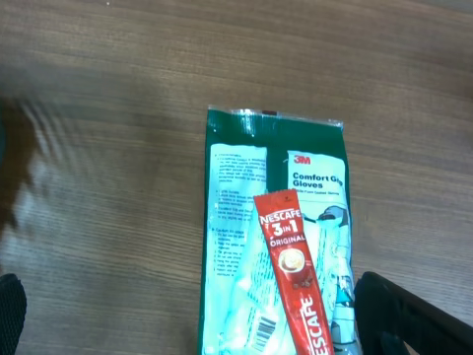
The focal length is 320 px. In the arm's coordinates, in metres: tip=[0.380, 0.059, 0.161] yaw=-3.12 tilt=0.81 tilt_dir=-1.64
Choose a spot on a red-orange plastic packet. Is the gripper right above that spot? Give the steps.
Red-orange plastic packet: pixel (277, 205)
Spot straight below the gripper: (169, 294)
Error right in the image ≈ 0.076 m
Error up in the image ≈ 0.062 m
Image right, in the arm's axes = (cos(yaw), sin(yaw)) = (cos(-3.12), sin(-3.12)) = (-1.000, -0.022)
Image up, in the arm's axes = (-sin(yaw), cos(yaw)) = (0.022, -1.000)
Move = error right * image right + error up * image up = 0.076 * (-1.000, -0.022) + 0.062 * (0.022, -1.000) = (-0.075, -0.064) m
New position = tip + move = (0.380, 0.059) + (-0.075, -0.064) = (0.305, -0.005) m
Distance to move = sqrt((-0.075)^2 + (-0.064)^2) = 0.099 m
Lined up (within 0.02 m)? 0.099 >= 0.02, so no
